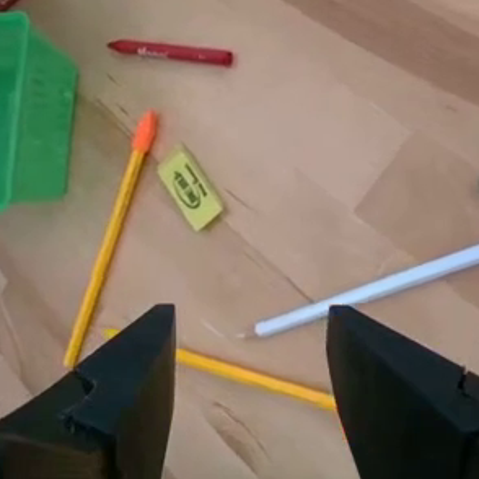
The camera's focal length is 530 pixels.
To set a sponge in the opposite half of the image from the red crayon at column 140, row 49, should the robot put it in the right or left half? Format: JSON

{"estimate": "right"}

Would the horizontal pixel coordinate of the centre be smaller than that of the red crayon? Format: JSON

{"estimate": "no"}

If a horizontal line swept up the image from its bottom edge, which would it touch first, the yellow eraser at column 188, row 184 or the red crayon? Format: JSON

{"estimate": "the yellow eraser"}

